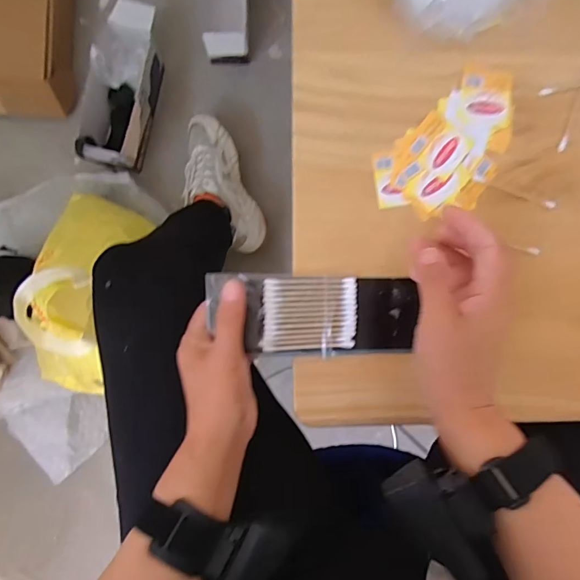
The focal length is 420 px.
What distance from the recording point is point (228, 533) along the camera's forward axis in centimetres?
27.8

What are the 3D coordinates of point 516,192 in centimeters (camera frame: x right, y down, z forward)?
(18.3, -7.8, 34.9)

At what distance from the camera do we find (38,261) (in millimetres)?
619

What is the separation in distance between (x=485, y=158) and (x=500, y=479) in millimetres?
242

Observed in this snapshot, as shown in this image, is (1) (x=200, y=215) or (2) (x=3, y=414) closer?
(1) (x=200, y=215)

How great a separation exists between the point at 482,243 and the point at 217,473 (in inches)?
9.12

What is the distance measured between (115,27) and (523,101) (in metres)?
0.709

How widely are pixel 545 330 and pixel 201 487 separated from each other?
30.3 centimetres

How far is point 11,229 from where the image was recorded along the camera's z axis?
81.2cm

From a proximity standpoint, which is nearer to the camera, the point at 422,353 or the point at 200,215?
the point at 422,353

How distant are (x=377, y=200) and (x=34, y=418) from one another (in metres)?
0.791

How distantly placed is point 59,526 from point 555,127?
1.008 m

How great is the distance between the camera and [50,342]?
55.3 cm

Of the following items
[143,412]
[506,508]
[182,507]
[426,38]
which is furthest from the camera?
[143,412]

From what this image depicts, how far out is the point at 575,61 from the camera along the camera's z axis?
1.178 ft

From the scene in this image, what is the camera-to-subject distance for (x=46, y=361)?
72.3 centimetres

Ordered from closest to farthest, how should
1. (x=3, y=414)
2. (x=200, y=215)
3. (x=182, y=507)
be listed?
(x=182, y=507) < (x=200, y=215) < (x=3, y=414)

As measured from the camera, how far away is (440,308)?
26.7cm

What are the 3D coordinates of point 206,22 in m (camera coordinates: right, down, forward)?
(-0.165, -0.523, 0.879)

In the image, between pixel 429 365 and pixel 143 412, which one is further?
pixel 143 412

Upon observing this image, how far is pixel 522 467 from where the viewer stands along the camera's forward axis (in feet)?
0.793

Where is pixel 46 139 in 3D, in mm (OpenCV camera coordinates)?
(-526, -322, 942)

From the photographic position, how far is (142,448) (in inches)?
15.65
